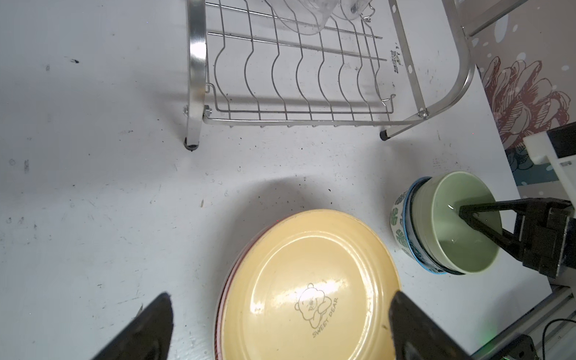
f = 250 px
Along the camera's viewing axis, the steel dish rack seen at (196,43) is 6.2 in out.
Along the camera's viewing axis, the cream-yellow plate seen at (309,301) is 10.9 in out.
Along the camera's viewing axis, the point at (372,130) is 16.2 in out.
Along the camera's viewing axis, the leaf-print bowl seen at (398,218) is 13.5 in out.
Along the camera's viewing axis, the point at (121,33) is 10.5 in out.
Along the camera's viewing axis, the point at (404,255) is 15.4 in out.
